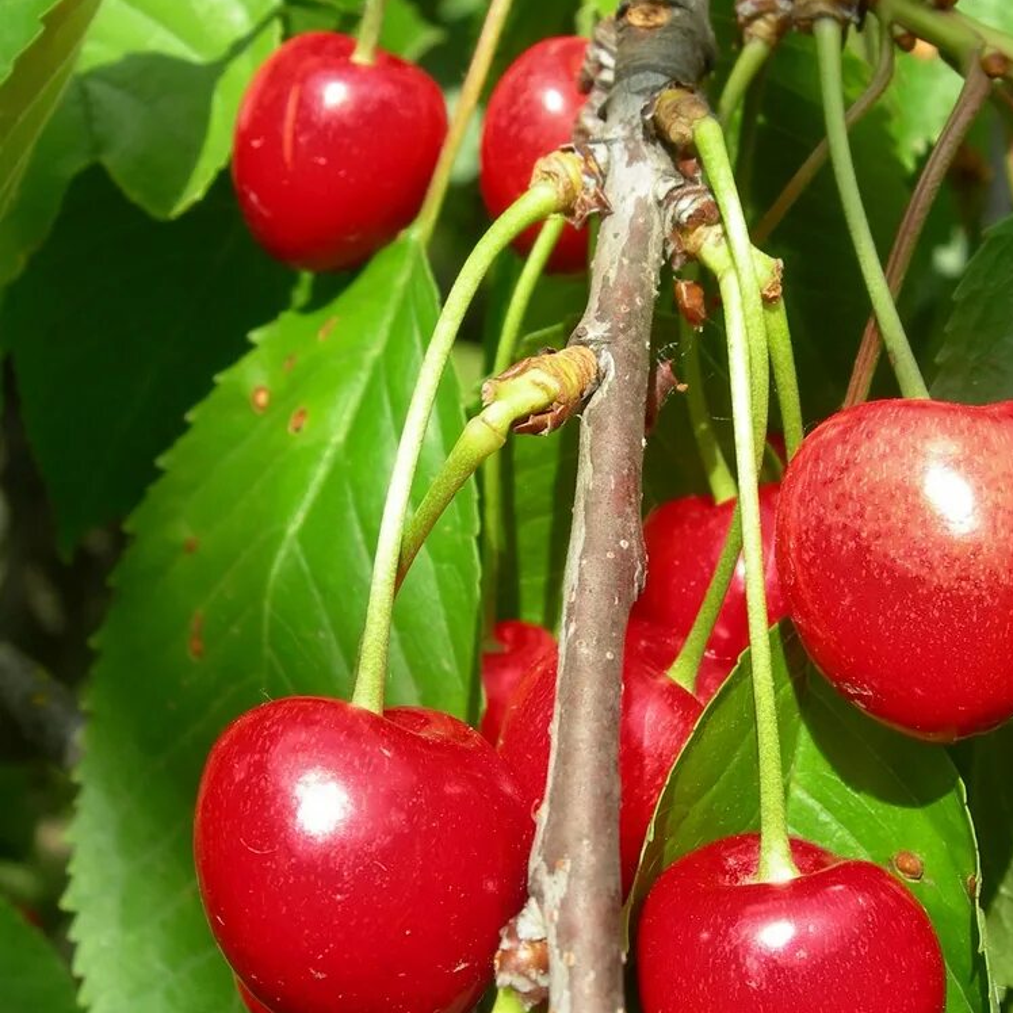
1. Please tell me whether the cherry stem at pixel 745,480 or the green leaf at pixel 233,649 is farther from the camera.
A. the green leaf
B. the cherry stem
A. the green leaf
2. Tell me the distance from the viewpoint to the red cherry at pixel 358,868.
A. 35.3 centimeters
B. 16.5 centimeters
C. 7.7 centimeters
B. 16.5 centimeters
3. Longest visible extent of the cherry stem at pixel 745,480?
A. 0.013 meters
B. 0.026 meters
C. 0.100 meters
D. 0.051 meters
D. 0.051 meters
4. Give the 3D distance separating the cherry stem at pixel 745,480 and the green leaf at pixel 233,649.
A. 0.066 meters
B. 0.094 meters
A. 0.066 meters
